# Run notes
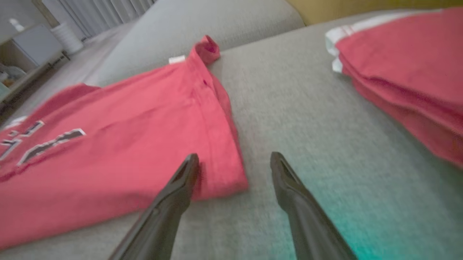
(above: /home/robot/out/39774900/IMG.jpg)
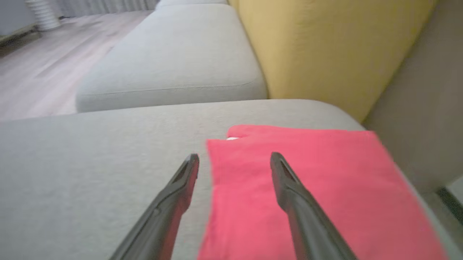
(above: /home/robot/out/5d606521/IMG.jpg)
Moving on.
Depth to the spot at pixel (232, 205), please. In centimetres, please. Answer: 17.6cm
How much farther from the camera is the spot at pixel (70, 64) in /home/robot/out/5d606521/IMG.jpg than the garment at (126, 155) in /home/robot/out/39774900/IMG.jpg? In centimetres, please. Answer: 128.9cm
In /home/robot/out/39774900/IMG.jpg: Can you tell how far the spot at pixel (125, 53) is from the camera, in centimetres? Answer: 43.9cm
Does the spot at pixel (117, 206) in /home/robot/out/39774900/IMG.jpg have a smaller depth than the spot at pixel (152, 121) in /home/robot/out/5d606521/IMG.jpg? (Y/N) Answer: Y
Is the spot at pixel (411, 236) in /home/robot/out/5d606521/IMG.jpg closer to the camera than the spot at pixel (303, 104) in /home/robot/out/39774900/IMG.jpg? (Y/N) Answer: N
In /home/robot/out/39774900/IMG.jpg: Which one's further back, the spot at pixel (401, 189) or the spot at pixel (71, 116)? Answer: the spot at pixel (71, 116)
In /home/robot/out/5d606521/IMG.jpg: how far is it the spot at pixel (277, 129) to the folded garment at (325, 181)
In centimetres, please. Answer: 8.7cm
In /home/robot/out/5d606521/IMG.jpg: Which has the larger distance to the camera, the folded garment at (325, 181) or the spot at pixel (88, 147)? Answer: the spot at pixel (88, 147)
